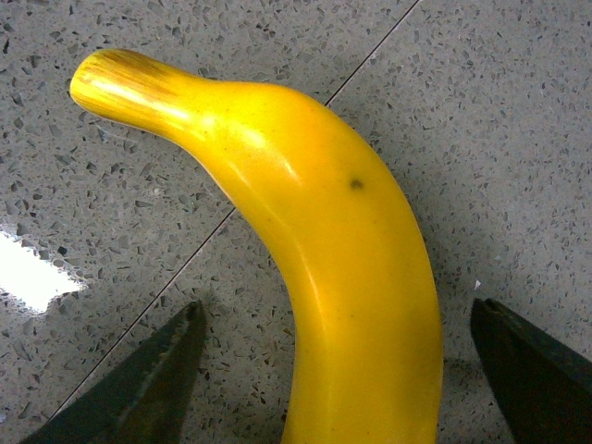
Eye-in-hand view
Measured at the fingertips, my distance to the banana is 3 cm.
